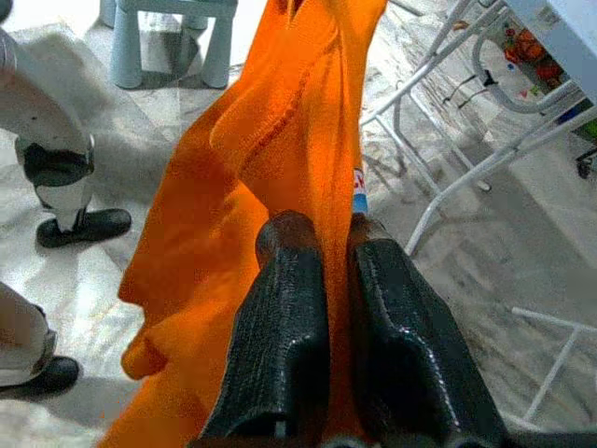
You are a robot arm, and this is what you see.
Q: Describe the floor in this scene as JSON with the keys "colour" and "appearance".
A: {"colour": "white and grey", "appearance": "marble-like with veined patterns"}
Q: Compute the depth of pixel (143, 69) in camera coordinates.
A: Roughly 1.072 metres.
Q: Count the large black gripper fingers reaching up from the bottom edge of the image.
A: Two fingers
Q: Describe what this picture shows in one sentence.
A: A black two-fingered gripper holds a bright orange piece of fabric above a pale floor, with white metal frames and a light blue-grey stool nearby.
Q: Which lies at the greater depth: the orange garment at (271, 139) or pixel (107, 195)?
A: Pixel (107, 195).
